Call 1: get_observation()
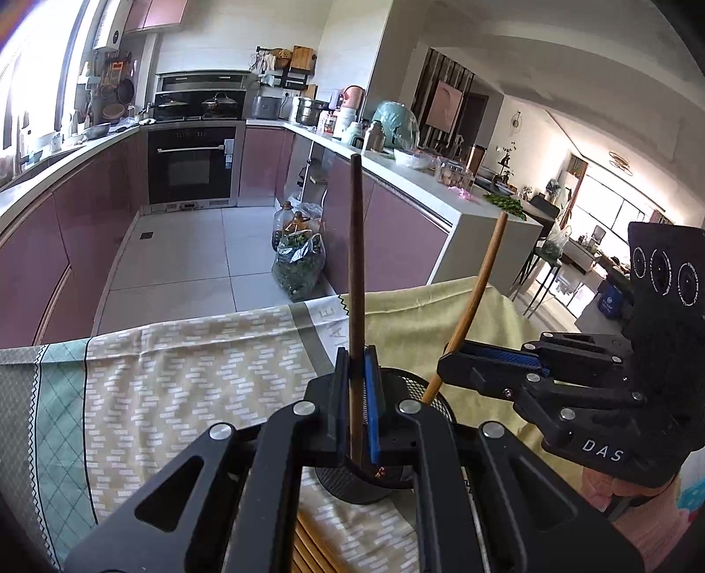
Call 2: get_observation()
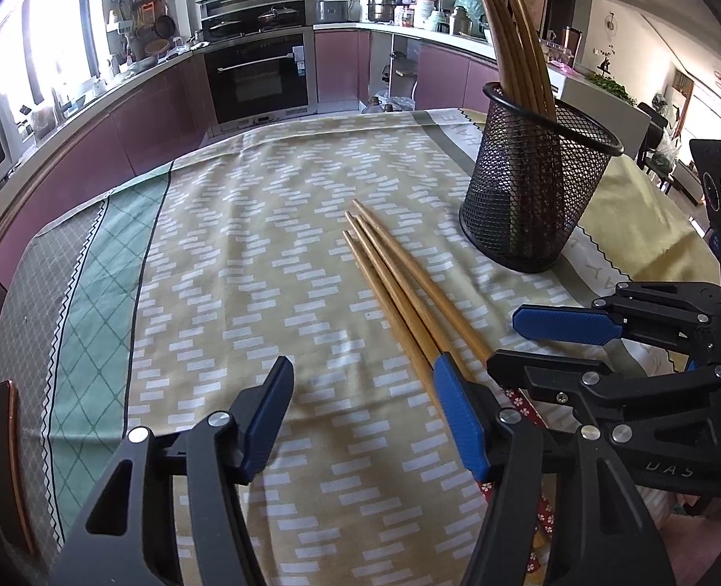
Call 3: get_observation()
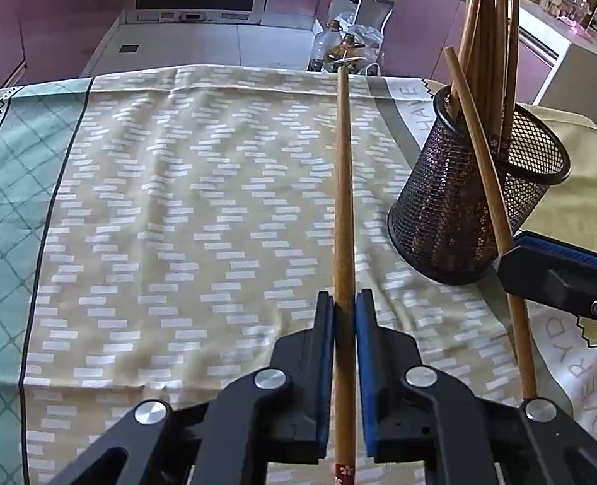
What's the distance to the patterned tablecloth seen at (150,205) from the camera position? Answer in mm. 232 millimeters
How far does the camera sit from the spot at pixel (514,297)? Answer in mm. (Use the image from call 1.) 2559 millimeters
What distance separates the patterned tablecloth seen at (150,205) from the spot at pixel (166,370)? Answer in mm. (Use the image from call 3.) 107 millimeters
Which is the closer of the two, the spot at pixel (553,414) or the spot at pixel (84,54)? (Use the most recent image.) The spot at pixel (553,414)
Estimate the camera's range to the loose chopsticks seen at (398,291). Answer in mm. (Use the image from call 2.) 154 millimeters
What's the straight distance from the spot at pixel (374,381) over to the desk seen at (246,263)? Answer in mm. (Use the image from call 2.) 104 millimeters
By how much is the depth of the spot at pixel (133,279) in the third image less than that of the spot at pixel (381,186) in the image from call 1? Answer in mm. 738 millimeters
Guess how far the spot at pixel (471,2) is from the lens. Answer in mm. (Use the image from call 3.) 177 millimeters
